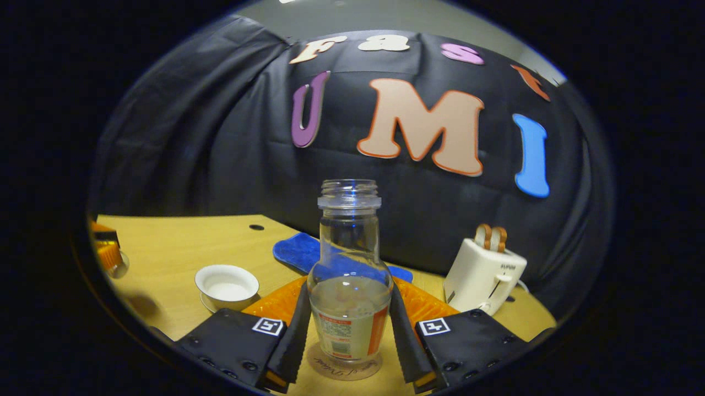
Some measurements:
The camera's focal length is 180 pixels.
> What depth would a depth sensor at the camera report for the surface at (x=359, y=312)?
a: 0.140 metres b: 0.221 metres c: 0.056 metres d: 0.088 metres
d
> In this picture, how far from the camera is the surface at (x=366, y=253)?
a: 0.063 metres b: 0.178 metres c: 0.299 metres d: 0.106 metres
d
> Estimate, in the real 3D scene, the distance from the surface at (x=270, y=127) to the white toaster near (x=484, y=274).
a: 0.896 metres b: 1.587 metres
a
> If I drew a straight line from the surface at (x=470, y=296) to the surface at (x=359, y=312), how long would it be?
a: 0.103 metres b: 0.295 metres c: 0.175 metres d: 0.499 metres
b
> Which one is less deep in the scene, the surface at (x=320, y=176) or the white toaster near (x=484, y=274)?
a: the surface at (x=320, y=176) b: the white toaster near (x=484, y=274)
b
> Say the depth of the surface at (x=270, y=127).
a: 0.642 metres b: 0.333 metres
a
